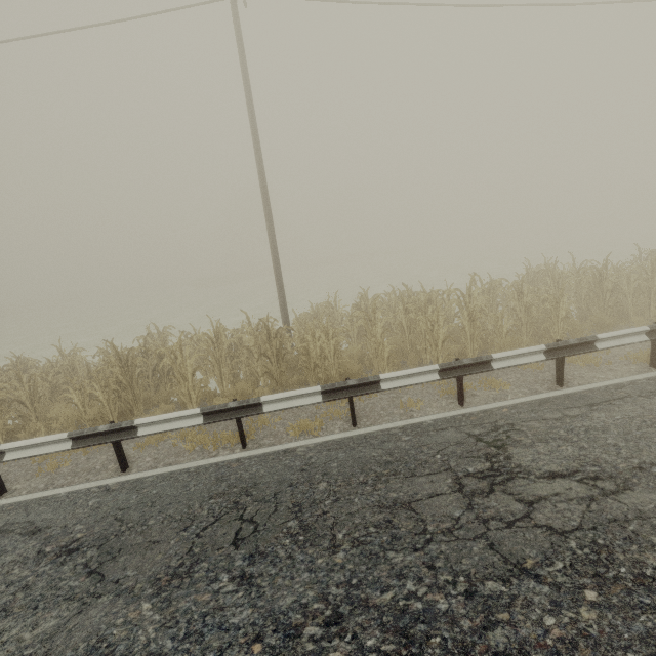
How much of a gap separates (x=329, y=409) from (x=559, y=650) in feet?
15.4

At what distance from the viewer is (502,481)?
390 cm

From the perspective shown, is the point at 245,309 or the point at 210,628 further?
the point at 245,309

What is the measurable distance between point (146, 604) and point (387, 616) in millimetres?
2223

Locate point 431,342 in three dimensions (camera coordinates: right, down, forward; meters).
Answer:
(2.37, 0.34, 7.56)

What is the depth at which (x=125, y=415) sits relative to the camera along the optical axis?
7.68m

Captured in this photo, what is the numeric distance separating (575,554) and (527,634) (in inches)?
37.0

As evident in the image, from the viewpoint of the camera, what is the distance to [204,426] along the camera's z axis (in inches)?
269

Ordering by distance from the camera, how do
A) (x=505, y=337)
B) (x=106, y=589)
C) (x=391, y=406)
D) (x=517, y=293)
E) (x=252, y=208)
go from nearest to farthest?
(x=106, y=589)
(x=391, y=406)
(x=505, y=337)
(x=517, y=293)
(x=252, y=208)

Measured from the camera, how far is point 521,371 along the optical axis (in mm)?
7215

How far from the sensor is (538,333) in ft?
29.1

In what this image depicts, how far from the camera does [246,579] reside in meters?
3.14

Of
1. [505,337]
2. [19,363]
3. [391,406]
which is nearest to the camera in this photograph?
[391,406]

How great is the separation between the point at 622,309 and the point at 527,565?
9.79m

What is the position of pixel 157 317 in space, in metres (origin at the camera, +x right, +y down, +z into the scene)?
(-15.97, -1.01, 30.69)

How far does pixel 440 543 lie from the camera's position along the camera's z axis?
3209 mm

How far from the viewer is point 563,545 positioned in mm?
3010

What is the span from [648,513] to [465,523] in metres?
1.73

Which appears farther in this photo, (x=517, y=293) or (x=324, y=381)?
(x=517, y=293)
